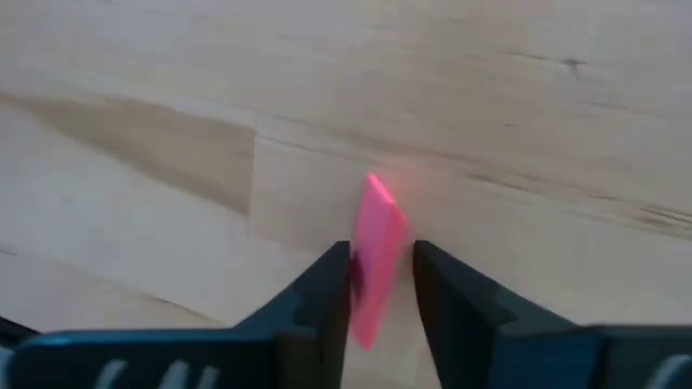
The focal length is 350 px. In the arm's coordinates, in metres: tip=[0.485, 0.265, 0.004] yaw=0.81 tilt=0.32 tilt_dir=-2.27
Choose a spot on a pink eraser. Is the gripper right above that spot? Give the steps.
Pink eraser: at (381, 223)
Spot straight below the gripper: (387, 255)
Error right in the picture ≈ -0.002 m
Error up in the picture ≈ 0.012 m
Picture right, in the arm's axes = (cos(yaw), sin(yaw)) = (cos(0.81), sin(0.81)) = (0.689, 0.724)
Picture up, in the arm's axes = (-sin(yaw), cos(yaw)) = (-0.724, 0.689)
Move = error right × picture right + error up × picture up = -0.002 × (0.689, 0.724) + 0.012 × (-0.724, 0.689) = (-0.010, 0.007) m
Goal = tip + move = (0.485, 0.265) + (-0.010, 0.007) = (0.475, 0.272) m
Distance to move = √((-0.010)² + 0.007²) = 0.012 m
Lined up (within 0.02 m)? 0.012 < 0.02, so yes
